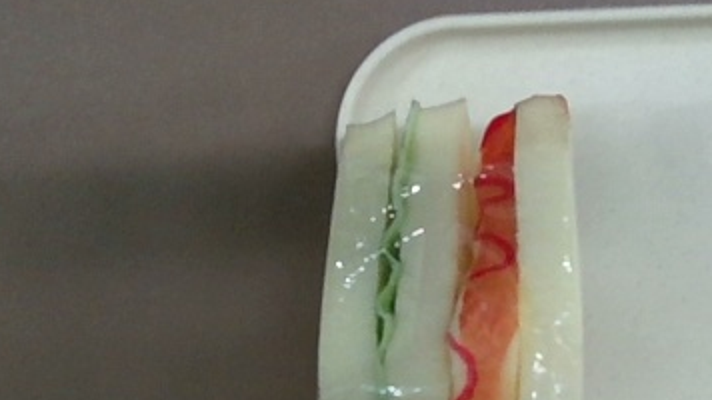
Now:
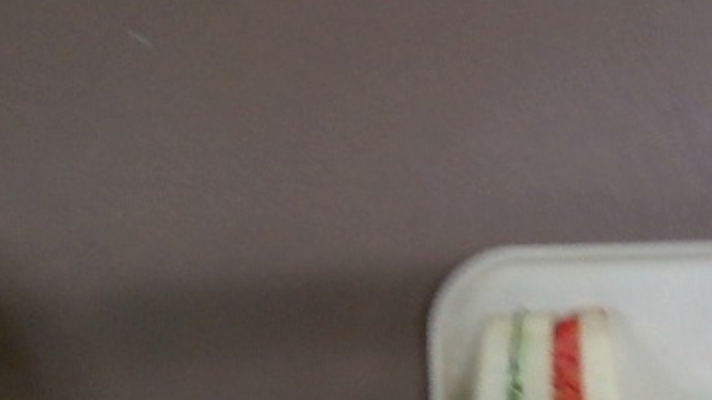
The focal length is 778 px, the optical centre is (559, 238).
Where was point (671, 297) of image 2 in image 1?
[679, 86]
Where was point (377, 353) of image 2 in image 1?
[276, 176]
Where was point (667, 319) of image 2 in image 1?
[674, 117]
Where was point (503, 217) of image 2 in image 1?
out of view
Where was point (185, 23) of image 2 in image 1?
out of view
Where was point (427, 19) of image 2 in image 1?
out of view
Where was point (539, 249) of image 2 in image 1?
[491, 21]
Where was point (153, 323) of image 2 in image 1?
out of view
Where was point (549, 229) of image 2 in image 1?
out of view
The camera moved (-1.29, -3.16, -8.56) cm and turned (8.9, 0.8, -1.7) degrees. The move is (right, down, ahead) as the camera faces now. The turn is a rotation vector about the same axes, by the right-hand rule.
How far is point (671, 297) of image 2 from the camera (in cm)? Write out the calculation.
In image 1: (679, 86)
Lens distortion: small
With the camera's turn undone = (679, 86) rotated by (-8.9, -0.8, 1.7) degrees = (668, 212)
Parallax in y = 212 - 297 = -85 px
Pixels from centre = 212 - 238 = -26 px
Depth = (focal length · move down - pixels from centre · move ahead) / parallax = (778 · (-3.16) - (-26) · (-8.56)) / (-85) = (-2458.48 - 222.56) / (-85) = -2681.04 / (-85) = 31.5 cm
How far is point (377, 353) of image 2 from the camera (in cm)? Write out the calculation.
In image 1: (276, 176)
Lens distortion: small
With the camera's turn undone = (276, 176) rotated by (-8.9, -0.8, 1.7) degrees = (264, 288)
Parallax in x = 264 - 377 = -113 px
Pixels from centre = 264 - 559 = -295 px
Depth = (focal length · move right - pixels from centre · move ahead) / parallax = (778 · (-1.29) - (-295) · (-8.56)) / (-113) = (-1003.62 - 2525.2) / (-113) = -3528.82 / (-113) = 31.2 cm
